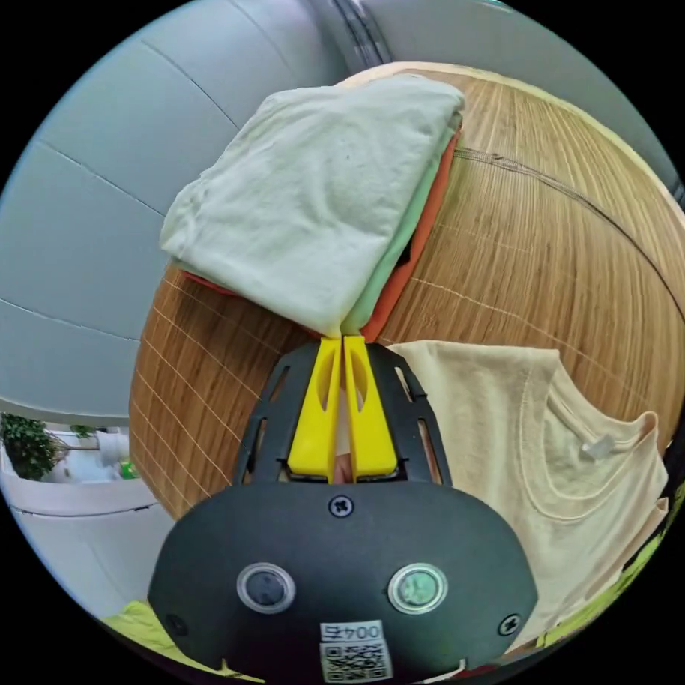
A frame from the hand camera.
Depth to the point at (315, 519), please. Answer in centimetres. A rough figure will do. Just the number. 4
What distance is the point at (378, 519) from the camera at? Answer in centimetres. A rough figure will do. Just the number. 4
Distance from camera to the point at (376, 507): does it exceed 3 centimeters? yes
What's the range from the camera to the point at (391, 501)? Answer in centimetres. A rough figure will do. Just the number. 4
